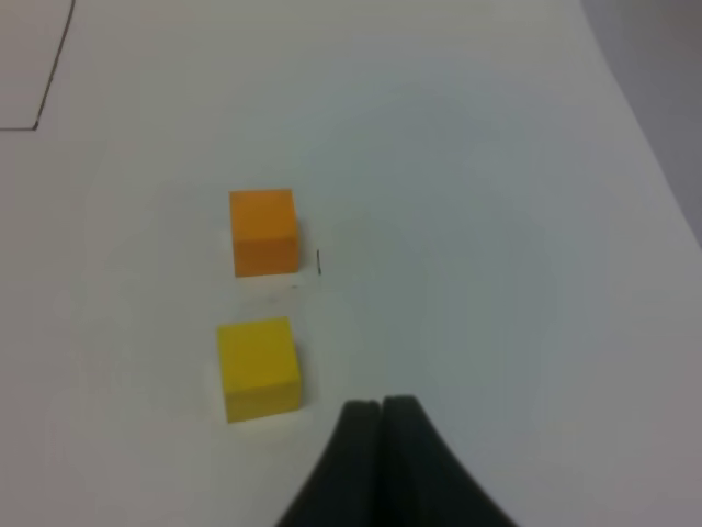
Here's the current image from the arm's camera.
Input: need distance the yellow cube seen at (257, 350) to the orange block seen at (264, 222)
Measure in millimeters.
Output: Roughly 91 millimeters
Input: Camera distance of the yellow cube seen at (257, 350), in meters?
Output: Roughly 0.366 meters
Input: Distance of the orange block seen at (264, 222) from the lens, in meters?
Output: Roughly 0.420 meters
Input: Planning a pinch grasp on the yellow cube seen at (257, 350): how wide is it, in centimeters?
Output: Roughly 4.1 centimeters
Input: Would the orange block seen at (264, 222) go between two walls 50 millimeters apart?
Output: Yes
